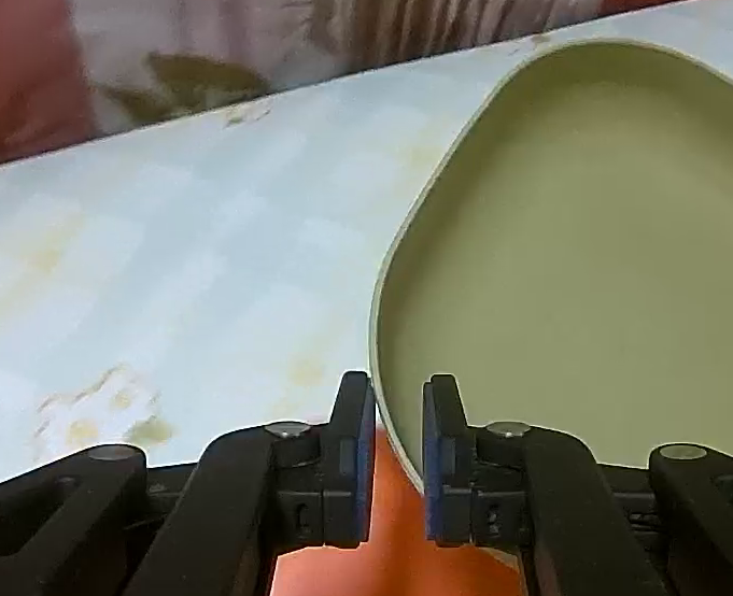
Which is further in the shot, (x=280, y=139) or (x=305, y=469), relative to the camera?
(x=280, y=139)

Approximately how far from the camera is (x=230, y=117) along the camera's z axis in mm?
348

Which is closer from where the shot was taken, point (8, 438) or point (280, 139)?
point (8, 438)

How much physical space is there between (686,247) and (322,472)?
14.4 centimetres

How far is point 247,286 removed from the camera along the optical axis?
0.954 ft

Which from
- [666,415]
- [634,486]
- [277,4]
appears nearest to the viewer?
[634,486]

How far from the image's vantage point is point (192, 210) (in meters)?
0.309

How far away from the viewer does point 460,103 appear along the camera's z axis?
13.91 inches

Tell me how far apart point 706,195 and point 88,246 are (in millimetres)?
219

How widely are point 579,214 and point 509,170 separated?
2.3 centimetres

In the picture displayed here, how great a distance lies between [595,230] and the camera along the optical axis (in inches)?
8.17

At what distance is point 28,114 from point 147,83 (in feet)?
0.212

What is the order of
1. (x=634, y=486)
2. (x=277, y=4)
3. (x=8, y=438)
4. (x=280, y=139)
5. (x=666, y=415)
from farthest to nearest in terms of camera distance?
(x=277, y=4) → (x=280, y=139) → (x=8, y=438) → (x=666, y=415) → (x=634, y=486)

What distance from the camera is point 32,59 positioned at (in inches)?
13.81

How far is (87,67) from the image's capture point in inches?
14.43

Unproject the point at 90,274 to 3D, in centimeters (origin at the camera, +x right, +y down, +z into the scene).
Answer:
(-10.3, -0.7, 28.9)

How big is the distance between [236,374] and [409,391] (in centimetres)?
10.7

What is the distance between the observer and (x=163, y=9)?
0.353 metres

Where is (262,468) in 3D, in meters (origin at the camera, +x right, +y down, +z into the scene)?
(-0.013, 0.021, 0.099)

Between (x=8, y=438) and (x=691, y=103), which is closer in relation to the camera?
(x=691, y=103)

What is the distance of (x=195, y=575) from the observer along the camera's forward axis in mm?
72

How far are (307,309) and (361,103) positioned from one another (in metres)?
0.113

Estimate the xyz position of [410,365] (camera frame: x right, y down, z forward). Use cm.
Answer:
(1.0, 1.5, 18.1)
